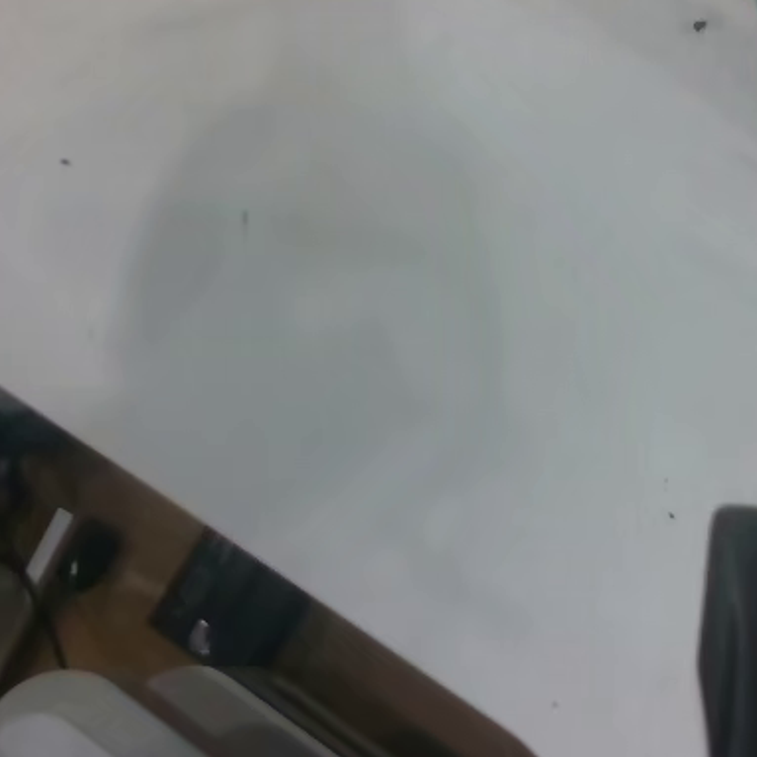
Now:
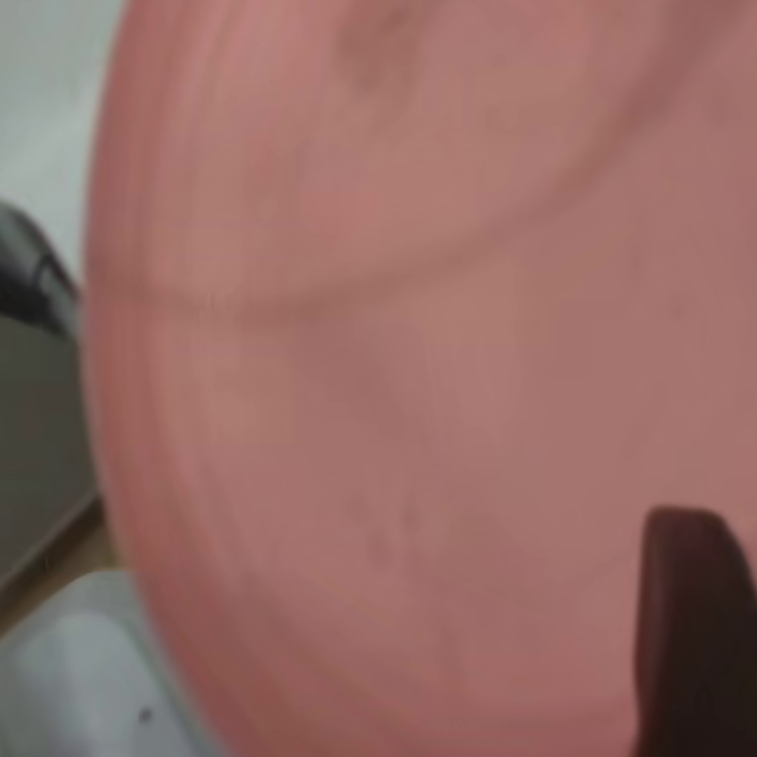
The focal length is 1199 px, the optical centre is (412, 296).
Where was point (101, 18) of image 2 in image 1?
out of view
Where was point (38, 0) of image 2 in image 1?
out of view
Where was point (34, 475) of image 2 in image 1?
out of view
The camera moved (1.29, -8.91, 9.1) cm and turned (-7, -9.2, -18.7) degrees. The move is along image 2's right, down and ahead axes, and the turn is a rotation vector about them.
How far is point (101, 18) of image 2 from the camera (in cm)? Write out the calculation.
In image 1: out of view, so can't triangulate
Depth ≈ 43.1 cm
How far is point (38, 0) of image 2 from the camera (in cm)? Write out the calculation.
In image 1: out of view, so can't triangulate
Depth ≈ 44.3 cm
